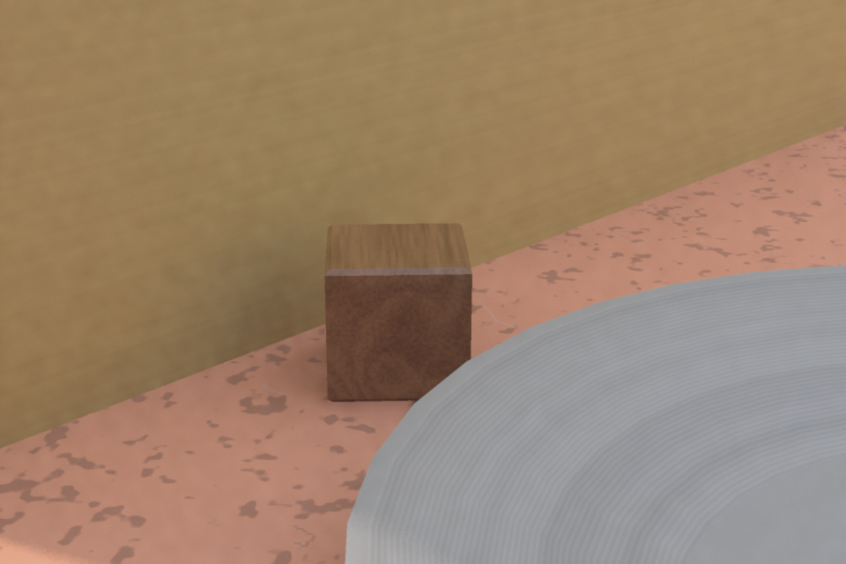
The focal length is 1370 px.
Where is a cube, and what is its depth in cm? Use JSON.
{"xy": [396, 309], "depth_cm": 27.9}
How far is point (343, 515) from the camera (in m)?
0.244
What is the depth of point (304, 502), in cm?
24.9
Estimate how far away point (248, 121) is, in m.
0.292
